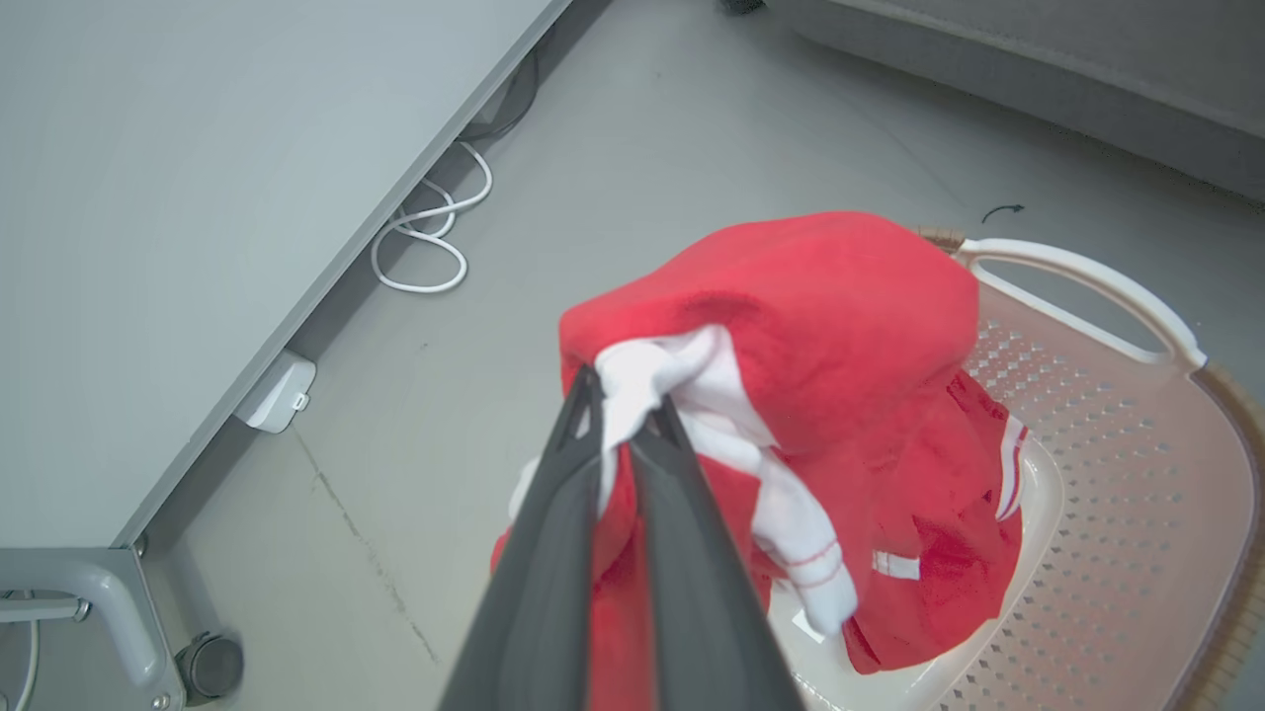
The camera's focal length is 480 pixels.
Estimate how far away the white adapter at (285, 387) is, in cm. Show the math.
Actual size ≈ 9.5 cm
Opposite edges: (254, 428), (307, 360)
Size in the image = sqrt((307 - 254)^2 + (428 - 360)^2) = 86 px
Depth = focal length * actual size / size in the image = 480 * 9.5 / 86 = 53.0 cm
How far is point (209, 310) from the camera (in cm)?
45.8
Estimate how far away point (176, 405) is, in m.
0.478
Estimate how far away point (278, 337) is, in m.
0.525
